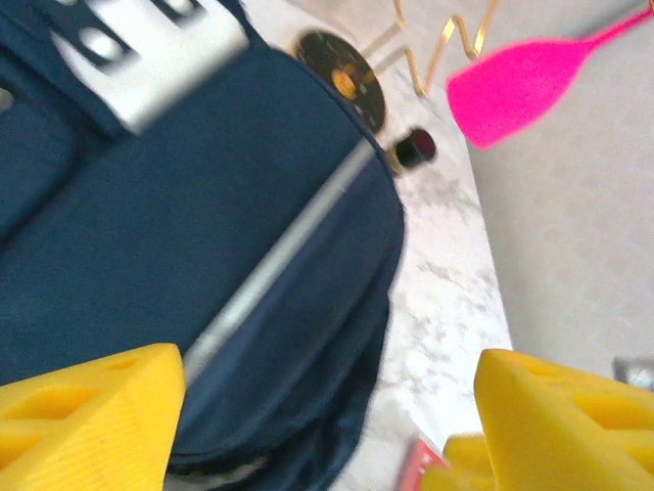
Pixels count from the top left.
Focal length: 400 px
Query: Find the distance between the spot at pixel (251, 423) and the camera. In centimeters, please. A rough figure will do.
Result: 23 centimeters
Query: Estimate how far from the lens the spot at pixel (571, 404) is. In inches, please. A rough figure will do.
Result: 3 inches
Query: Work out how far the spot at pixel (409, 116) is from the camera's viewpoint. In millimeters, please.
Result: 615 millimeters
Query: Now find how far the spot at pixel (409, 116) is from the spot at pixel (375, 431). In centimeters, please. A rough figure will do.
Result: 45 centimeters
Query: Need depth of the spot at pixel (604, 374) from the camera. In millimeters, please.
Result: 562 millimeters
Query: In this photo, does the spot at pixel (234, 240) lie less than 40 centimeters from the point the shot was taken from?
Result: Yes
